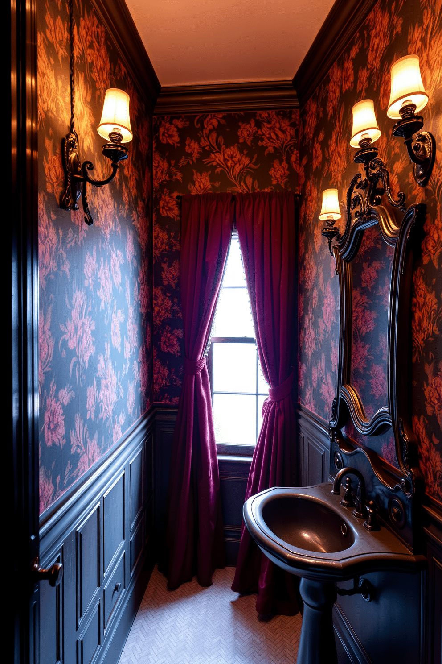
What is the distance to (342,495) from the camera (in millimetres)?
1571

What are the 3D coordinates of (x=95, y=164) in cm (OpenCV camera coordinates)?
(-53, -71, 149)

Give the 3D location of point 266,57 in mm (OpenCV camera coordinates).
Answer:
(269, -1627, 2102)

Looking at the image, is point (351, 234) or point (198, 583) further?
point (198, 583)

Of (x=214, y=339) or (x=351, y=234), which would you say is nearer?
(x=351, y=234)

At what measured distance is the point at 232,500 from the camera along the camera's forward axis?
2508mm

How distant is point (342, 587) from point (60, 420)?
4.99 ft

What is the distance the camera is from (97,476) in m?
1.51

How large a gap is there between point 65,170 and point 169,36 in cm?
128

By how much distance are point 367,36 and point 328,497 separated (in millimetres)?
2002

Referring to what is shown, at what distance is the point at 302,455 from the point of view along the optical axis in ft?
7.53

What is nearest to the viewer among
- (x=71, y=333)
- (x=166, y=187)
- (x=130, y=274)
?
(x=71, y=333)

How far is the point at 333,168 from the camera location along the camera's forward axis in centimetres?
186

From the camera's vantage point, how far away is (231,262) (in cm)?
254

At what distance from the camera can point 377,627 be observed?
4.43 ft

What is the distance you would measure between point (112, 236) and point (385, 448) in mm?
1514

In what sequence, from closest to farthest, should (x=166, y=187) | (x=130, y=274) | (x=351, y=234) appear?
(x=351, y=234) → (x=130, y=274) → (x=166, y=187)

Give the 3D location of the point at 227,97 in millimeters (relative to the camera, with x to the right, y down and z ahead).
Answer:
(47, -1574, 2381)

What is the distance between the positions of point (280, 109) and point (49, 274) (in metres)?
2.06

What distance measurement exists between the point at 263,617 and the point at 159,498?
951mm

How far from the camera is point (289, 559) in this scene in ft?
3.86

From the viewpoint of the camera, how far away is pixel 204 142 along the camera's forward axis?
246 cm
